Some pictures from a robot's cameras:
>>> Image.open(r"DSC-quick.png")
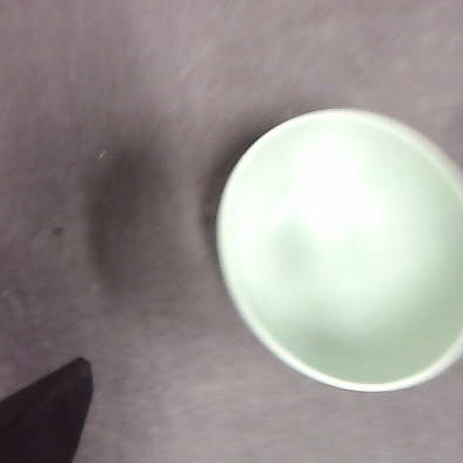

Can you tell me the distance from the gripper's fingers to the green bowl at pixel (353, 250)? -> Roughly 192mm
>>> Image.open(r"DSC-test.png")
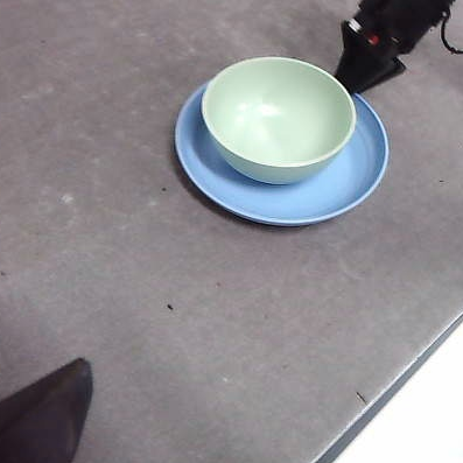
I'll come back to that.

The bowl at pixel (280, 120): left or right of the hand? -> Left
